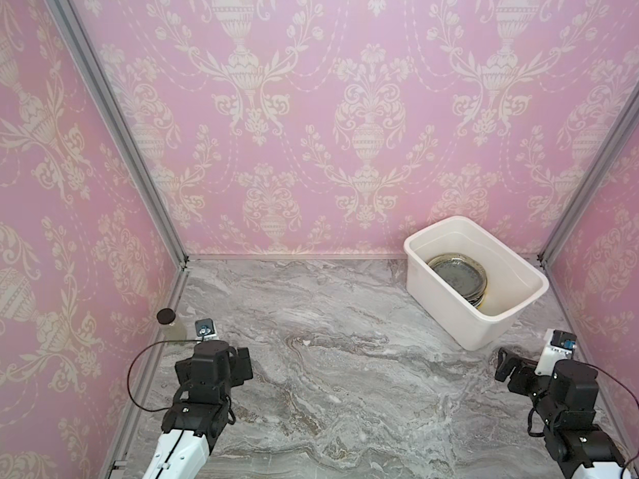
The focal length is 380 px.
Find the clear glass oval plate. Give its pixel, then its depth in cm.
(469, 278), 111.5 cm
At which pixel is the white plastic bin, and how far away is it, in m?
(511, 280), 1.011 m
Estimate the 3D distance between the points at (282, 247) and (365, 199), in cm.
32.9
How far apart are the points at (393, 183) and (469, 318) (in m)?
0.431
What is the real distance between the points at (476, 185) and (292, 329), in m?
0.656
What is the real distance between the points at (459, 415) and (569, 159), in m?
0.723
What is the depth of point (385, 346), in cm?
103.2
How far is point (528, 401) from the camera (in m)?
0.932
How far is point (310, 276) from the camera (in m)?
1.192
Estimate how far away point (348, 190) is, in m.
1.079
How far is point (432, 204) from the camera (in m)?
1.119
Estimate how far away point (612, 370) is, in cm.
97.6
